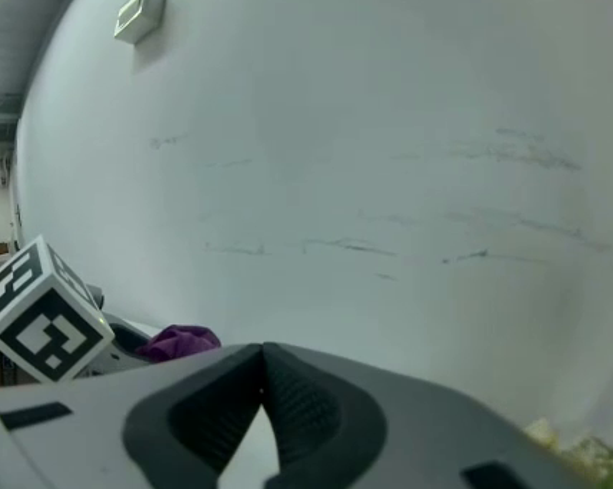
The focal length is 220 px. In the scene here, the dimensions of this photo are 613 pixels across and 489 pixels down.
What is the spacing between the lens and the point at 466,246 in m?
0.175

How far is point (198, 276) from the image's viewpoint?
0.276 meters

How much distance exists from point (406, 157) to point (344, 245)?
0.095 meters

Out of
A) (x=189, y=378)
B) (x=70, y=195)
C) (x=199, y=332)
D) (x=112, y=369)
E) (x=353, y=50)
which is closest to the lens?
(x=189, y=378)

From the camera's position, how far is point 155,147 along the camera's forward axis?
0.256m

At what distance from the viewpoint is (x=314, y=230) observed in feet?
0.702

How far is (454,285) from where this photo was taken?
183 mm

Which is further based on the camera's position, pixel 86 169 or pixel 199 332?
pixel 86 169

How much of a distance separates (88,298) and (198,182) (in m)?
0.183

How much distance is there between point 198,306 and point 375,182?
0.930ft

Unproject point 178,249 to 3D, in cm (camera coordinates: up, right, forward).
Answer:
(-0.9, -18.5, 27.9)

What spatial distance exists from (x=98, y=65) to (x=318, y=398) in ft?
2.367

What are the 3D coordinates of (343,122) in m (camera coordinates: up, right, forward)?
(0.111, 0.036, 0.183)

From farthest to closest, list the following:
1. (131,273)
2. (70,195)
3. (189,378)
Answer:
(70,195), (131,273), (189,378)

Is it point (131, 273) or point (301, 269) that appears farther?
point (131, 273)

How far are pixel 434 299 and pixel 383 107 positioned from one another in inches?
6.98

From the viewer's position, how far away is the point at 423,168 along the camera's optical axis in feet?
0.568

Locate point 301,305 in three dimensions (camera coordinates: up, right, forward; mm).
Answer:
(-67, -5, 234)

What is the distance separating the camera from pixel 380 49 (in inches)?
6.16

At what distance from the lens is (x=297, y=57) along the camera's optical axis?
0.178 metres

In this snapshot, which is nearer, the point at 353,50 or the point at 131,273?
the point at 353,50

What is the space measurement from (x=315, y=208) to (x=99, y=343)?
0.694 feet

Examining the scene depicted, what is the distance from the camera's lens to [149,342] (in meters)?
0.202
